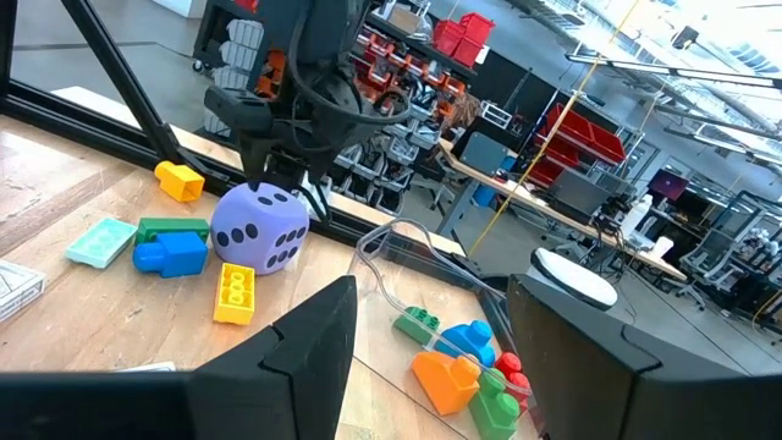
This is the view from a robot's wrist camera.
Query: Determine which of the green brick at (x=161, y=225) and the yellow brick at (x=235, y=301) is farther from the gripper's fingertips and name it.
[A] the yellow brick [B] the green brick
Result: [B] the green brick
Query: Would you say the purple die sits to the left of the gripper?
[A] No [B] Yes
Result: [B] Yes
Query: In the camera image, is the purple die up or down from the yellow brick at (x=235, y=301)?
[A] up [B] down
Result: [A] up
